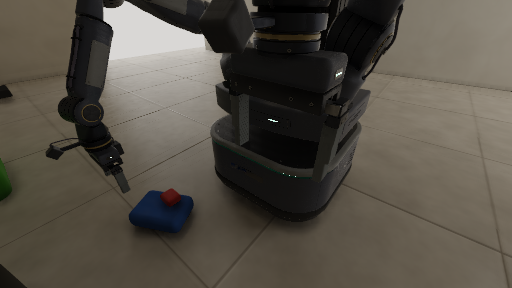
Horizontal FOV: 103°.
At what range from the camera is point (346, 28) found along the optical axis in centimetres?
42.9

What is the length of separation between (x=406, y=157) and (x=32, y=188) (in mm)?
1671

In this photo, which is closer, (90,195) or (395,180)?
(90,195)

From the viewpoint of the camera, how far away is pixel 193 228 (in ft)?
2.255

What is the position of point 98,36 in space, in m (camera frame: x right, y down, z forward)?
(-0.361, -0.246, 0.472)

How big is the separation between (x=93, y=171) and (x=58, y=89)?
166.4 cm

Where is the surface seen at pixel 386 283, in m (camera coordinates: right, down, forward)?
(0.344, 0.368, 0.544)

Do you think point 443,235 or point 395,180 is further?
point 395,180

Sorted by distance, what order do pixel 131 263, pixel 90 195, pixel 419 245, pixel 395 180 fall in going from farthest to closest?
pixel 395 180 → pixel 90 195 → pixel 419 245 → pixel 131 263

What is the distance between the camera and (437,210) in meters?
0.741

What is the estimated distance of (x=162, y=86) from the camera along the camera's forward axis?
2018mm

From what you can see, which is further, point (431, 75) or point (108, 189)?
point (431, 75)

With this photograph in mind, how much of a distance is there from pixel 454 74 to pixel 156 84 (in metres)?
2.906

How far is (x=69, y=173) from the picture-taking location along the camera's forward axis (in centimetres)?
92.9

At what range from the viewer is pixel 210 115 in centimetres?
144.0

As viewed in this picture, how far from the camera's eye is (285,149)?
2.068 feet

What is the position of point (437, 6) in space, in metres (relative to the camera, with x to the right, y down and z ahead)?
(1.635, -1.239, 1.858)

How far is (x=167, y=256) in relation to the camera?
1.998 ft

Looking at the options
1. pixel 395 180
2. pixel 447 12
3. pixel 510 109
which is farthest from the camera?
pixel 447 12

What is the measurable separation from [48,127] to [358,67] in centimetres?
176.3

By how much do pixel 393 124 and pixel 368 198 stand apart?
75.2 centimetres

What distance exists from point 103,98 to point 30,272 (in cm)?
153.8

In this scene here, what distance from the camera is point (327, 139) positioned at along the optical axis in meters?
0.202
